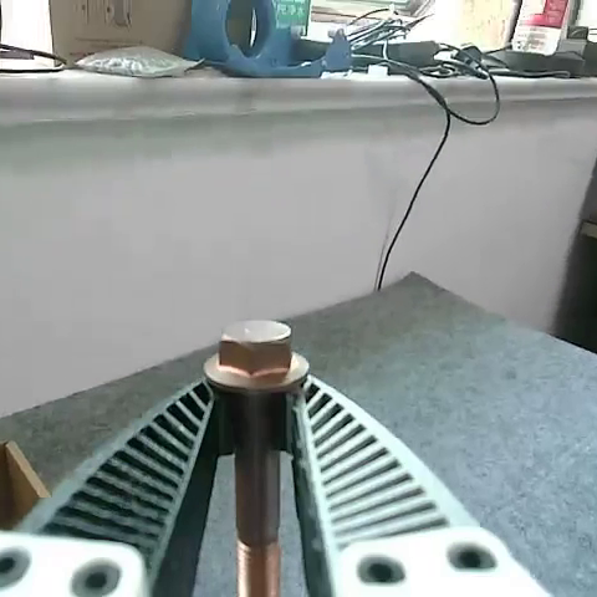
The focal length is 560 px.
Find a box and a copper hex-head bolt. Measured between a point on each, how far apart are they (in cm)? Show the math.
Box: at (87, 27), depth ≈ 42.0 cm
Copper hex-head bolt: at (255, 367), depth ≈ 11.3 cm
Offset in the image plane ≈ 25.4 cm
Depth offset = 42.0 - 11.3 = 30.7 cm
Total distance = √(offset in the image plane² + depth offset²) = √(25.4² + 30.7²) = 39.8 cm
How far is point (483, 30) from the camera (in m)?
1.22
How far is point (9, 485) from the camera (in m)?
0.33
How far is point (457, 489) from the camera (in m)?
0.41
